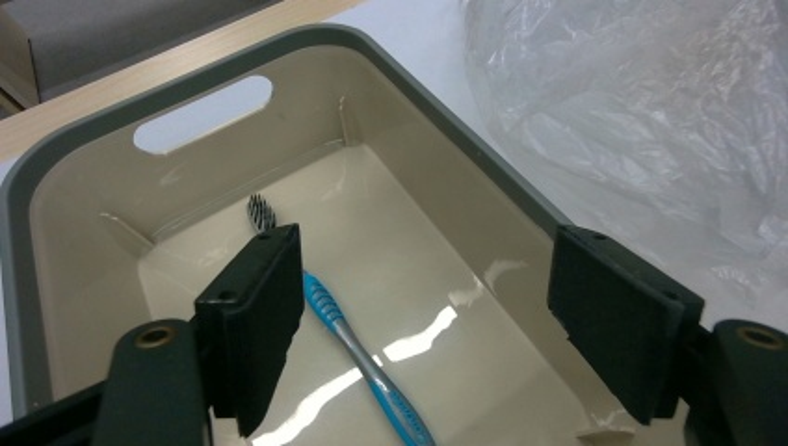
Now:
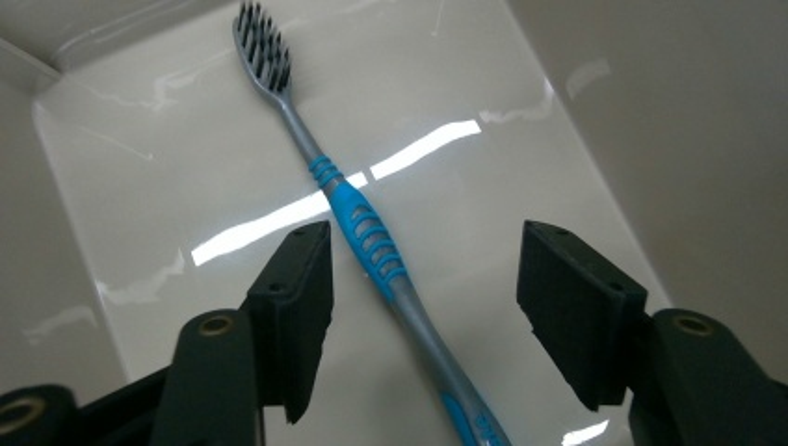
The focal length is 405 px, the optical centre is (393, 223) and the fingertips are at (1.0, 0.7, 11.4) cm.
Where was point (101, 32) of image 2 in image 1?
[177, 221]
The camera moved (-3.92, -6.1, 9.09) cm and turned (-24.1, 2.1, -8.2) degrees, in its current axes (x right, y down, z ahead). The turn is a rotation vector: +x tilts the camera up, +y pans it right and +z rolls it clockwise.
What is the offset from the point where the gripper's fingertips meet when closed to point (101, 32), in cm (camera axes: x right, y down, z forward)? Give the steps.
Same point in image 1: (177, 221)
Lens distortion: small
Corrected for the turn = (177, 221) rotated by (24.1, -2.1, 8.2) degrees = (147, -1)
Shift in x = 147 - 101 = 46 px
Pixels from centre = 147 - 393 = -246 px
Depth = (focal length * move right - pixels from centre * move ahead) / shift = (405 * (-3.92) - (-246) * 9.09) / 46 = (-1587.6 - (-2236.14)) / 46 = 648.54 / 46 = 14.1 cm
Right of the camera = (x - centre x) * depth / focal length = (101 - 393) * 14.1 / 405 = -10.2 cm
Down from the camera = (y - centre y) * depth / focal length = (32 - 223) * 14.1 / 405 = -6.6 cm
Offset = (right, down, depth) - fingertips = (-10.2, -6.6, 14.1) - (1.0, 0.7, 11.4) = (-11.2, -7.3, 2.7) cm
Between the fingers? no
